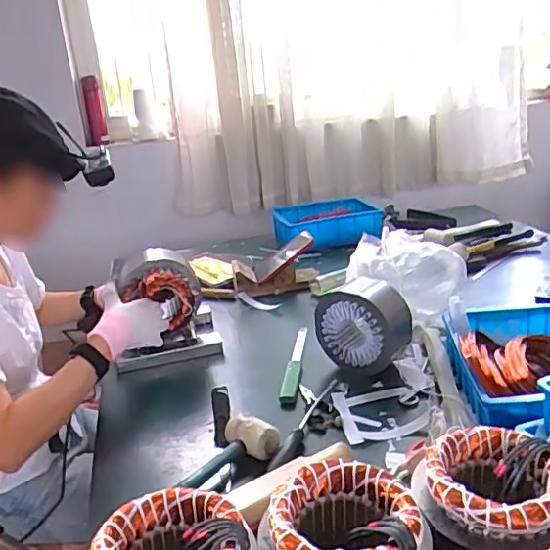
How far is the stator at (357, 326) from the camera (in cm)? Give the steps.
Opposite edges: (315, 326), (412, 326)
Real size across the view ≈ 16.9 cm
Size in the image = 412 - 315 = 97 px
Focal length ≈ 570 px
Distance = focal length * real size / size in the image = 570 * 16.9 / 97 = 99.3 cm
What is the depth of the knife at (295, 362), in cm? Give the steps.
Opposite edges: (302, 327), (285, 408)
Real size across the view ≈ 14.8 cm
Size in the image = sqrt((302 - 285)^2 + (408 - 327)^2) = 83 px
Distance = focal length * real size / size in the image = 570 * 14.8 / 83 = 101.6 cm
